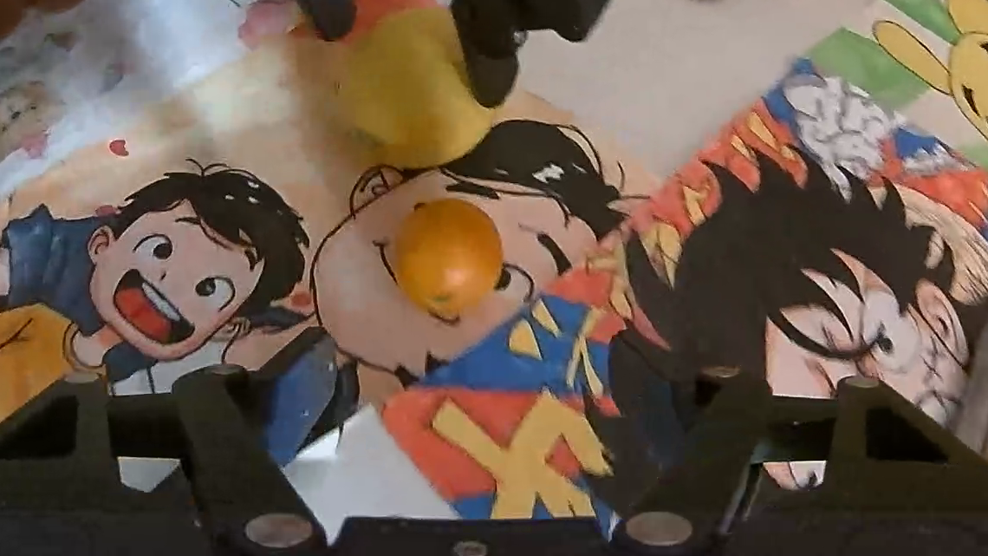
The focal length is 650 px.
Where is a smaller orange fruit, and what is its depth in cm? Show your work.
Pixel: (445, 252)
Opposite edges: (407, 296), (487, 216)
Size in pixels = √((487 - 407)² + (296 - 216)²) = 113 px
True size ≈ 3.4 cm
Distance = focal length · true size / size in pixels = 650 · 3.4 / 113 = 19.6 cm
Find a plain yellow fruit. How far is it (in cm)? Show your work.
Pixel: (402, 84)
Opposite edges: (378, 24), (442, 164)
Size in pixels = √((442 - 378)² + (164 - 24)²) = 154 px
True size ≈ 5.2 cm
Distance = focal length · true size / size in pixels = 650 · 5.2 / 154 = 21.9 cm
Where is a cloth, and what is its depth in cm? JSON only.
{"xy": [17, 354], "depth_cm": 17.4}
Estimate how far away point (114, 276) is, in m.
0.199
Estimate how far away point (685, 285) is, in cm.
20.8
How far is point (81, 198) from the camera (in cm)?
21.5
